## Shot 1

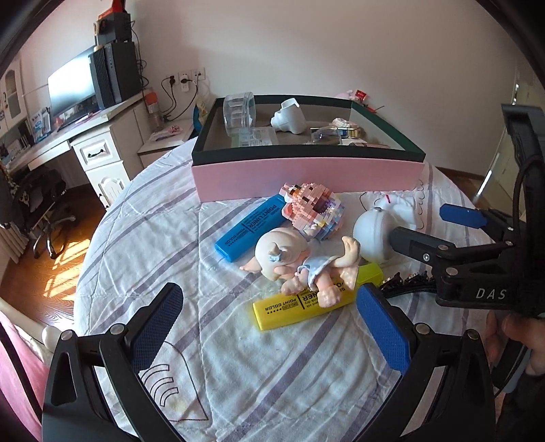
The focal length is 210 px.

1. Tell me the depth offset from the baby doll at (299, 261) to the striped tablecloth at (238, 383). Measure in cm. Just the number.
-3.9
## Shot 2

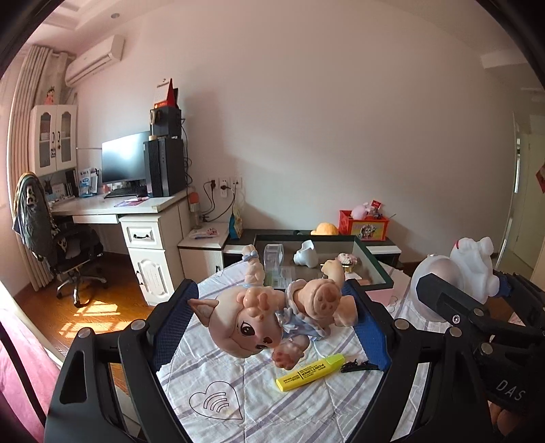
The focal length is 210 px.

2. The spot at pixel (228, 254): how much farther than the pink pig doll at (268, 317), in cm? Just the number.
114.4
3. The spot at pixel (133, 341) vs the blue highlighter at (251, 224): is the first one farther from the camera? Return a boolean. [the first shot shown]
False
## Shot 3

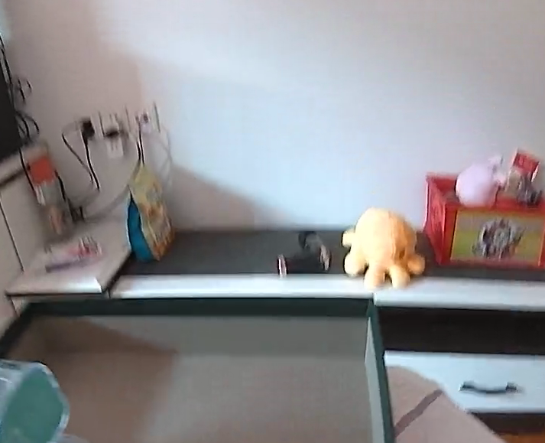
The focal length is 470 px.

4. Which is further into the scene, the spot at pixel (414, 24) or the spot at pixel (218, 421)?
spot at pixel (414, 24)
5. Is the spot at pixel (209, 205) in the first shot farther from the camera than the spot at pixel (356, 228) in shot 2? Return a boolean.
False
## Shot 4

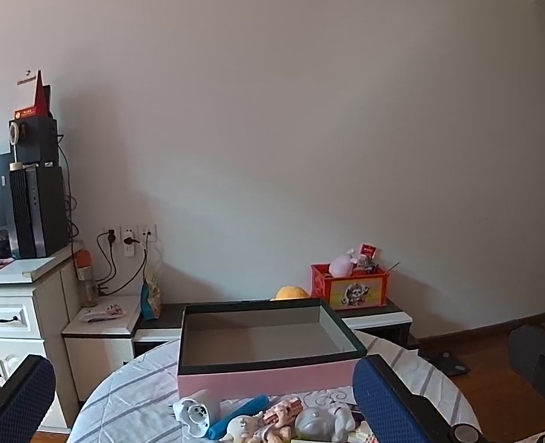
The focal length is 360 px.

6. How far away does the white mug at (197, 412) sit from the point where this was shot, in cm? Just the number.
39.3
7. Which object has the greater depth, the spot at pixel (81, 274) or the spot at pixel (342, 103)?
spot at pixel (342, 103)
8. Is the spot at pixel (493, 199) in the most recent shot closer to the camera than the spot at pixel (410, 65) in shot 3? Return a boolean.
False
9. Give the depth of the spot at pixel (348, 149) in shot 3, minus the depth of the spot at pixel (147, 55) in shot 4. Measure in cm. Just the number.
-22.0
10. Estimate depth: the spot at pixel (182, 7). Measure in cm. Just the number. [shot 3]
112.9
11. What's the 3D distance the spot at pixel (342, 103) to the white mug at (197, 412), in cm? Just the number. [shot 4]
154.5
